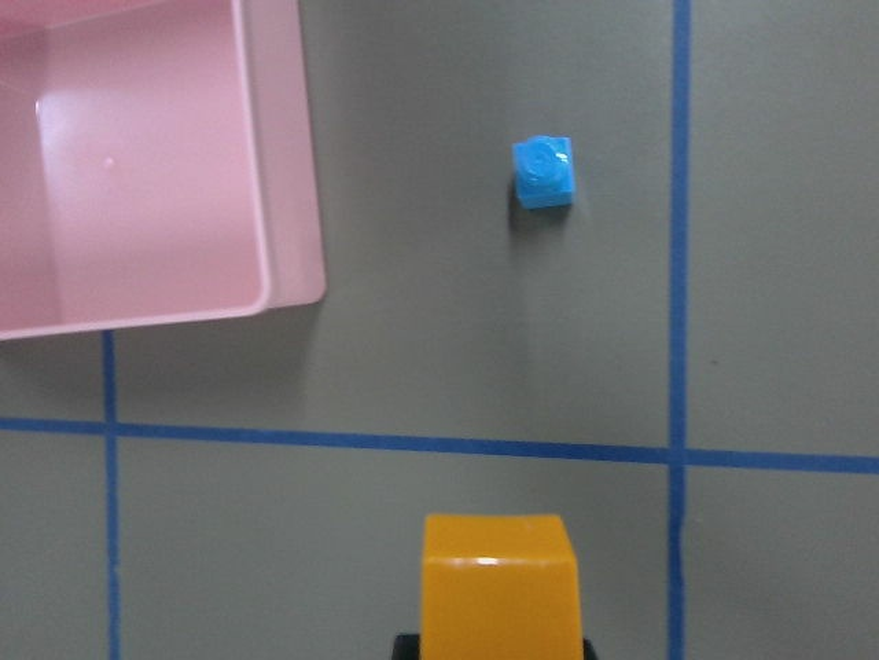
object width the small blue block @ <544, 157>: 1.2 inches
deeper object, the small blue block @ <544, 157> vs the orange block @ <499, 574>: The small blue block
